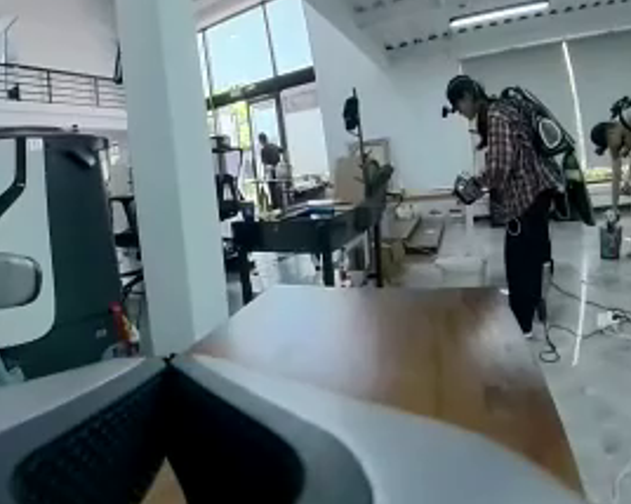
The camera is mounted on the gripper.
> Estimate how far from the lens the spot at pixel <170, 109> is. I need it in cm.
102.6 centimetres
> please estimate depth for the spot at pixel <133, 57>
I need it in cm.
103.0 centimetres
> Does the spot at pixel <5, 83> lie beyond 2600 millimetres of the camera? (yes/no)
yes
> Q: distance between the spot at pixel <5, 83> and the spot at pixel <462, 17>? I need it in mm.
7337 millimetres
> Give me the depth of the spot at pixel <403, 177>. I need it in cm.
552.6 centimetres
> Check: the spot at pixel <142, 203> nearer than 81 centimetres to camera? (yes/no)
no
